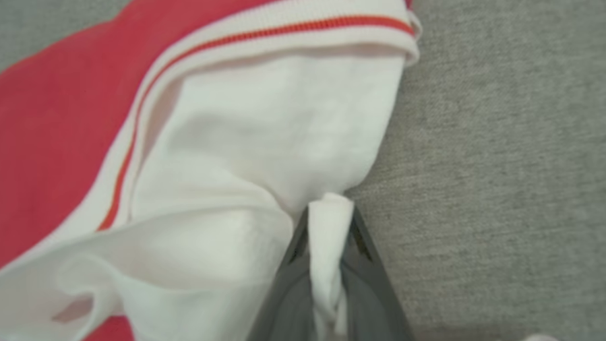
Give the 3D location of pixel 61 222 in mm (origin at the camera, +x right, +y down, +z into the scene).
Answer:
(-81, 17, 111)

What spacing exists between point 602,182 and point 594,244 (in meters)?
0.018

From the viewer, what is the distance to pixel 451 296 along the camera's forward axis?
0.087m

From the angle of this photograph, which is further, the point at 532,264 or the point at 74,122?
the point at 74,122

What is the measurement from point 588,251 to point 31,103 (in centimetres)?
18.7

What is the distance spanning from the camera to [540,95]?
0.310 ft

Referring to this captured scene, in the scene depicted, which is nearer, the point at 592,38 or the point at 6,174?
the point at 592,38

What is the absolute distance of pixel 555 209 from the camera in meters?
0.087

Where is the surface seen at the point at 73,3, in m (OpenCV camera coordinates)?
(-0.095, -0.069, 0.140)

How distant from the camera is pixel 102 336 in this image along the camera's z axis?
0.103 meters

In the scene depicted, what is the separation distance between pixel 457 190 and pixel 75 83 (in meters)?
0.134

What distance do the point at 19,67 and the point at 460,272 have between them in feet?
0.563

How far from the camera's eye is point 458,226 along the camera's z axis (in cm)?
9.1

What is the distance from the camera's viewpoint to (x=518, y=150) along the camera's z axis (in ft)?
0.303

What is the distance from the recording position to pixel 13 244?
11.3 cm

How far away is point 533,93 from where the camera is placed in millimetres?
95

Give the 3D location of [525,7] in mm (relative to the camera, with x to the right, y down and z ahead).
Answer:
(70, -51, 102)

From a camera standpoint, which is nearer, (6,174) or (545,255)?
(545,255)

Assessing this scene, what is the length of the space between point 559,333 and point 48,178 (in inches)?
6.46

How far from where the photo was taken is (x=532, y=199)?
89 millimetres
